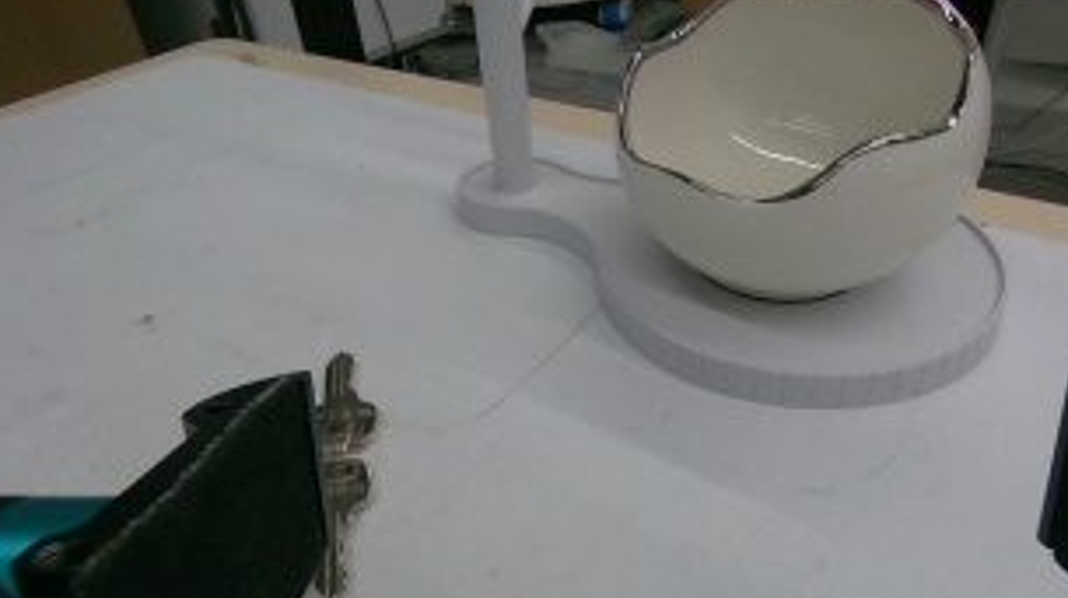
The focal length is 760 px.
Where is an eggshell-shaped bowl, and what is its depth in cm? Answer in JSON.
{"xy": [807, 103], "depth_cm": 32.5}
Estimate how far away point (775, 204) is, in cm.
24.1
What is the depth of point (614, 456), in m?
0.256
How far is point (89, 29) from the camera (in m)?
1.318
